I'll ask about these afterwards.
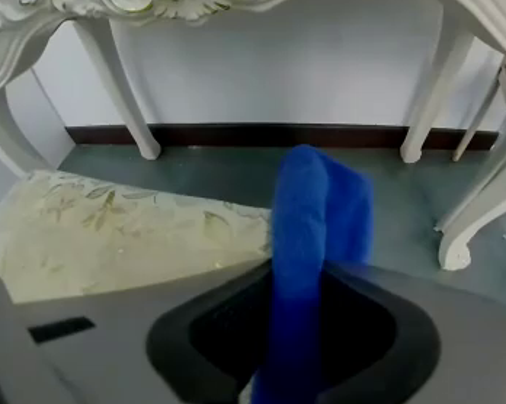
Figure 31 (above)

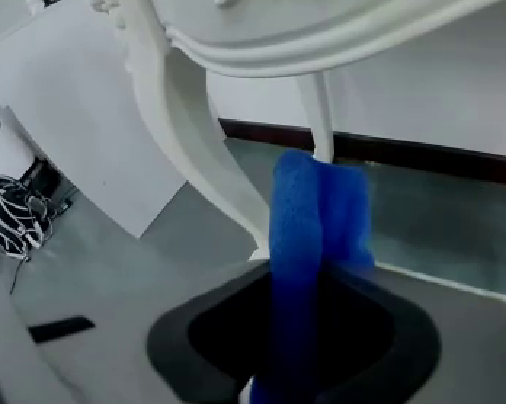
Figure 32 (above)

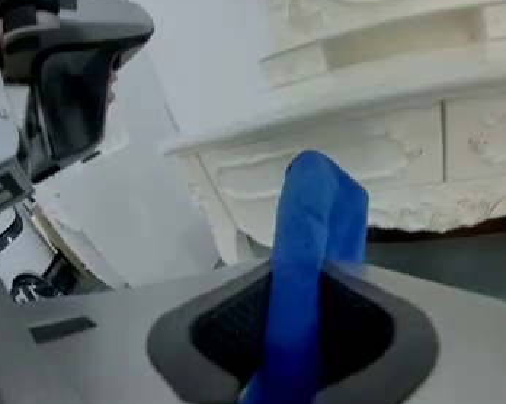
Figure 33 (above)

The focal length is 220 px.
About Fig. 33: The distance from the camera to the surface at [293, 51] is 429 millimetres.
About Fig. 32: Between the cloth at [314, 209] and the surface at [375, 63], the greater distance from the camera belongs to the surface at [375, 63].
